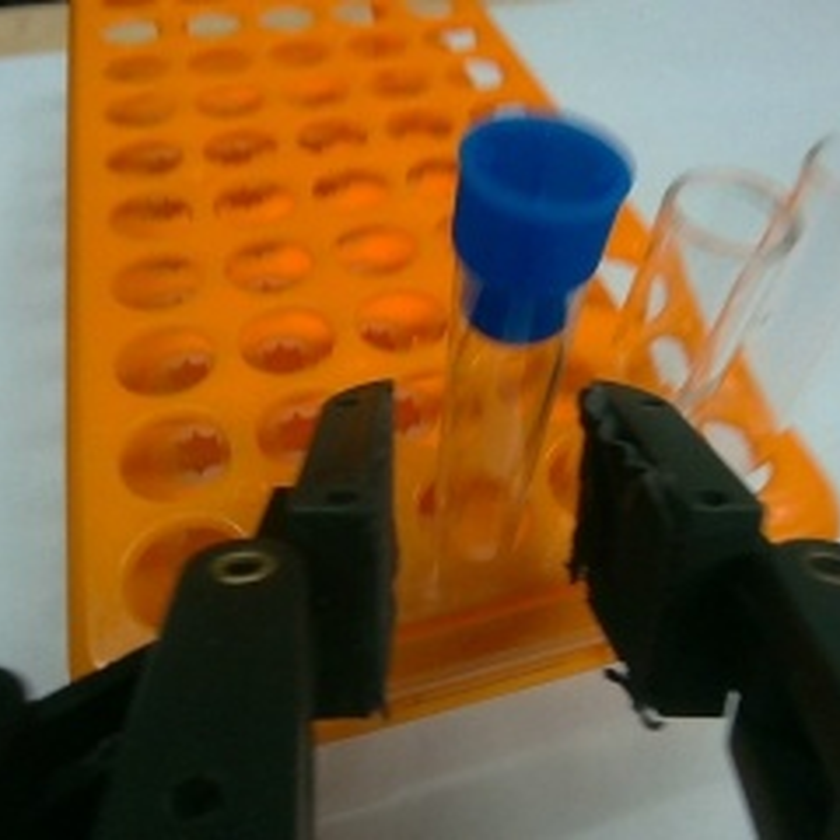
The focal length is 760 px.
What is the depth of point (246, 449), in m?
0.13
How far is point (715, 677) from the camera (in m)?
0.08
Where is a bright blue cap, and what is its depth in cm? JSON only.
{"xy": [547, 173], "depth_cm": 6.6}
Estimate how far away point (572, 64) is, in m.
0.31
